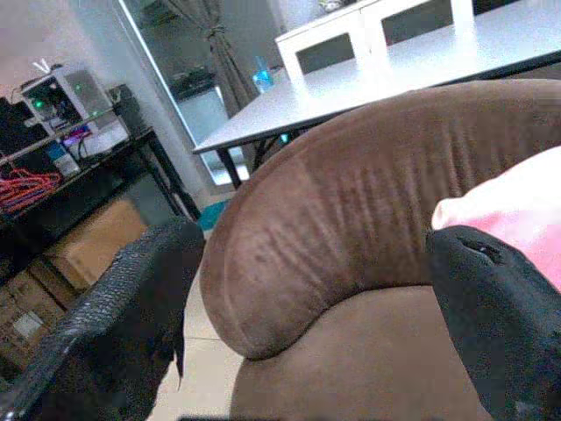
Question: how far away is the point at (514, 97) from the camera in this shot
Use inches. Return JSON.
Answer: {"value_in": 23.8}

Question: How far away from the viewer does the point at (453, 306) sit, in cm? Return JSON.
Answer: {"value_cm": 8.6}

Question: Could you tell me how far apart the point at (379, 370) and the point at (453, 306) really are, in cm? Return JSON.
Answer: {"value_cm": 59.1}

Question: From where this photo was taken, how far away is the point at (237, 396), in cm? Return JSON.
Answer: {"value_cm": 70.8}

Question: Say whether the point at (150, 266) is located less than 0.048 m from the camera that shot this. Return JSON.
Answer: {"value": false}

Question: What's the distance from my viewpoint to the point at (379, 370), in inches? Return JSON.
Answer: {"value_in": 23.9}

